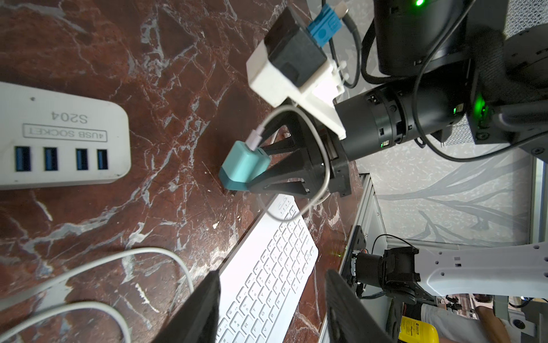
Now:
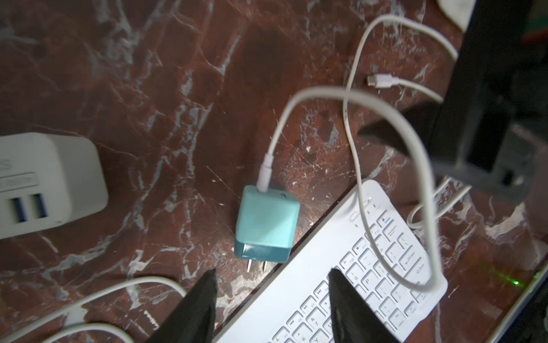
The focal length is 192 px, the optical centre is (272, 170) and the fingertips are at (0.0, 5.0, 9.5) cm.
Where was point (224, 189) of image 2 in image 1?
[211, 180]
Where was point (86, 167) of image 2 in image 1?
[127, 140]
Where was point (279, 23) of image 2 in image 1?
[247, 89]
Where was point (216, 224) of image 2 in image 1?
[204, 205]
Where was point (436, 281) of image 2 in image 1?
[313, 249]
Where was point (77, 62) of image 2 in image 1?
[117, 60]
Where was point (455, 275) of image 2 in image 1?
[320, 247]
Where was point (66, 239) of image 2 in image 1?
[66, 207]
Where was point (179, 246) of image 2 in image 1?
[175, 221]
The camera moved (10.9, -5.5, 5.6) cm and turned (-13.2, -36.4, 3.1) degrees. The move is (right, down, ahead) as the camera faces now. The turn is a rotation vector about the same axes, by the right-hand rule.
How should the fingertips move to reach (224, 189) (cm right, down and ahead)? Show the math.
Same point in image 1: (211, 180)
Lens distortion: small
With the camera's turn undone = (211, 180) rotated by (13.2, 36.4, -3.1) degrees = (337, 134)
Disparity in x = 337 - 224 = 113 px
Pixels from centre = 337 - 272 = 65 px
Depth = (focal length × move right - pixels from centre × move ahead) / disparity = (192 × 10.9 - 65 × 5.6) / 113 = (2092.8 - 364) / 113 = 1728.8 / 113 = 15.3 cm
Right of the camera = (x - centre x) × depth / focal length = (224 - 272) × 15.3 / 192 = -3.8 cm
Down from the camera = (y - centre y) × depth / focal length = (189 - 170) × 15.3 / 192 = 1.5 cm
From the fingertips = (right, down, depth) - fingertips = (-3.8, 1.5, 15.3) - (0.0, 5.0, 9.5) = (-3.8, -3.5, 5.8) cm
If I closed now, would that point be between the fingertips? no
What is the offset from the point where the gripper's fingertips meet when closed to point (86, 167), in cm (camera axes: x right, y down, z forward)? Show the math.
Same point in image 1: (127, 140)
Lens distortion: small
With the camera's turn undone = (127, 140) rotated by (13.2, 36.4, -3.1) degrees = (265, 106)
Disparity in x = 265 - 86 = 179 px
Pixels from centre = 265 - 272 = -7 px
Depth = (focal length × move right - pixels from centre × move ahead) / disparity = (192 × 10.9 - (-7) × 5.6) / 179 = (2092.8 - (-39.2)) / 179 = 2132 / 179 = 11.9 cm
Right of the camera = (x - centre x) × depth / focal length = (86 - 272) × 11.9 / 192 = -11.5 cm
Down from the camera = (y - centre y) × depth / focal length = (167 - 170) × 11.9 / 192 = -0.2 cm
From the fingertips = (right, down, depth) - fingertips = (-11.5, -0.2, 11.9) - (0.0, 5.0, 9.5) = (-11.5, -5.2, 2.4) cm
If I closed now, would that point be between the fingertips? no
